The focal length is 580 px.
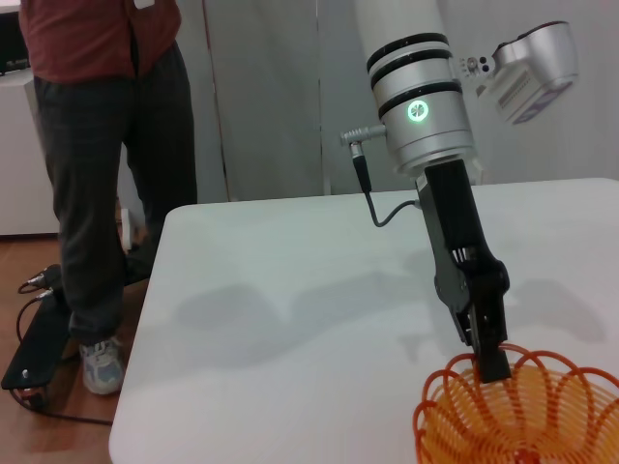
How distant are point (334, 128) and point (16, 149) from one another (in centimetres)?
104.1

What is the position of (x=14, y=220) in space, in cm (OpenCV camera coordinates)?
(-106.3, -4.6, 209.0)

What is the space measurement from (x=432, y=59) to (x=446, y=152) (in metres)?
0.061

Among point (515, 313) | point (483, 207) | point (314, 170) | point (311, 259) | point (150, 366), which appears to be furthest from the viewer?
point (314, 170)

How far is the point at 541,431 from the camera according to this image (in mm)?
388

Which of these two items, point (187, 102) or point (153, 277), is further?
point (187, 102)

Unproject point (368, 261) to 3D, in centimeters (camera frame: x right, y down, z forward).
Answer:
(5.8, 3.0, 63.5)

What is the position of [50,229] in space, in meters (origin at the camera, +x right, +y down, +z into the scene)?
(-0.946, -0.015, 2.109)

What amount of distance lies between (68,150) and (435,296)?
0.908m

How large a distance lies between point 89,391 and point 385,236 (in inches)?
47.38

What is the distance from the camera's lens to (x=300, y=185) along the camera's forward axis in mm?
1999

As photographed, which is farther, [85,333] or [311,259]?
[85,333]

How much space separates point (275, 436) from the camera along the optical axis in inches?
16.75

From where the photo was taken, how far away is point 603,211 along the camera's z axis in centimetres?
74.4

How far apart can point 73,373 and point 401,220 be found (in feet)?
4.161

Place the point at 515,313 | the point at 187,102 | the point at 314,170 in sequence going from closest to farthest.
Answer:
the point at 515,313 → the point at 187,102 → the point at 314,170

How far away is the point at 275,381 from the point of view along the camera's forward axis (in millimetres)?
474

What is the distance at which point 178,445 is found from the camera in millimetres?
418

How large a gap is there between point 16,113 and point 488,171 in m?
1.449

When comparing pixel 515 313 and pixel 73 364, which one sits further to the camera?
pixel 73 364

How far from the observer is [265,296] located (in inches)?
22.70

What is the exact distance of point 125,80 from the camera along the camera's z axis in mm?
1186

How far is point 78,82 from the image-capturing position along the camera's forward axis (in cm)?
112.2
